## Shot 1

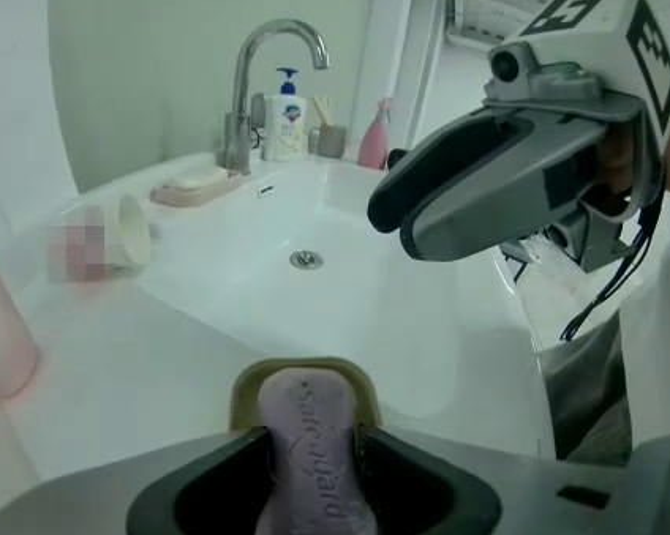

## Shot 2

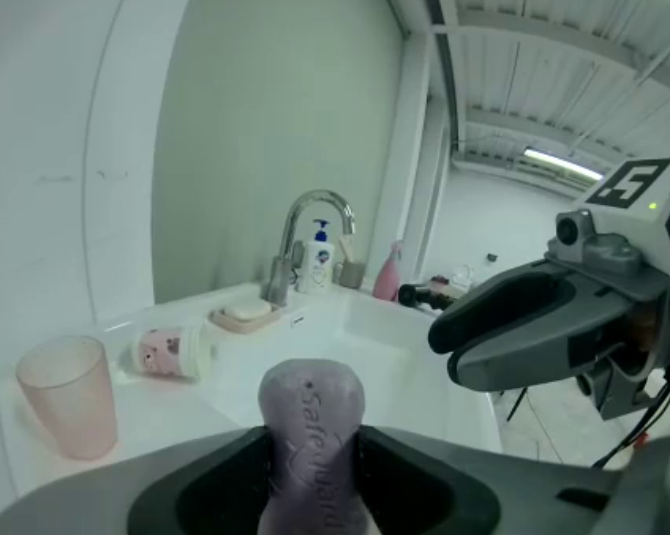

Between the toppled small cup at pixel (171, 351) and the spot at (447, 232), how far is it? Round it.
467 cm.
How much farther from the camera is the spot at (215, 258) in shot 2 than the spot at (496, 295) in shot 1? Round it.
34 cm.
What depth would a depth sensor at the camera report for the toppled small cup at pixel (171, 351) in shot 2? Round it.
23 cm.
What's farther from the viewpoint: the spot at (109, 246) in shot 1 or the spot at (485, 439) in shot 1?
The spot at (109, 246) in shot 1.
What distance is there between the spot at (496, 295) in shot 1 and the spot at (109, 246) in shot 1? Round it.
38 cm.
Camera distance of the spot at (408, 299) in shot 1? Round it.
41 cm.
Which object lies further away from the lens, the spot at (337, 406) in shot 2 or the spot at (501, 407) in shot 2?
The spot at (501, 407) in shot 2.
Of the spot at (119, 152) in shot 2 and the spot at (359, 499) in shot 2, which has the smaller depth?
The spot at (359, 499) in shot 2.
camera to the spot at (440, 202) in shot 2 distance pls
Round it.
343 cm.
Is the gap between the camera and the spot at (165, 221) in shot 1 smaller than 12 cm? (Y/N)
N.
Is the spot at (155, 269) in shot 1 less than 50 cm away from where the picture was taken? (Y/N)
Y.
